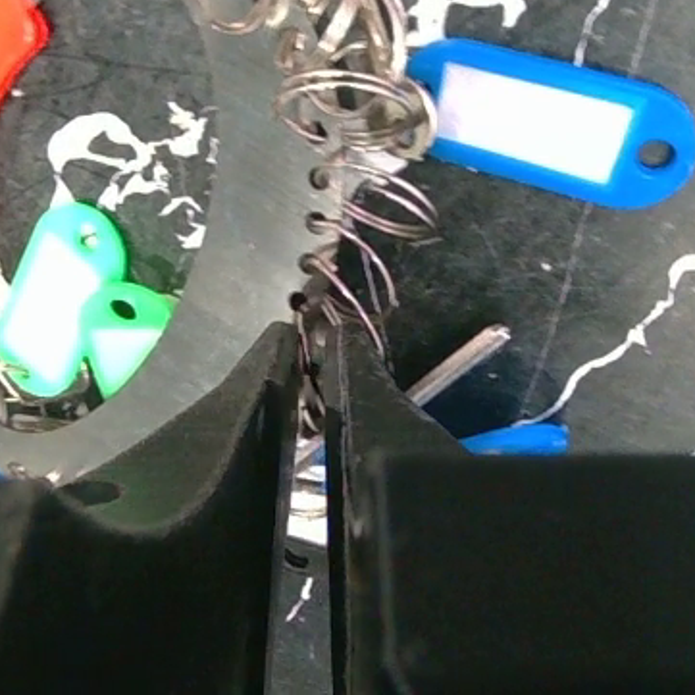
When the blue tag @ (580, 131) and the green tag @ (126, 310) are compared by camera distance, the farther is the green tag.
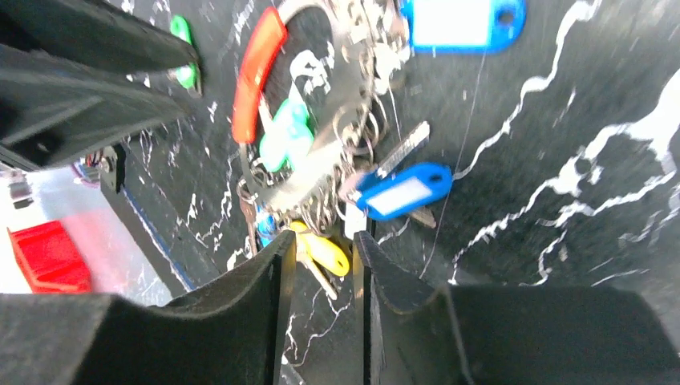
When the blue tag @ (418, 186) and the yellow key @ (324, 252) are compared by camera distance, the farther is the yellow key.
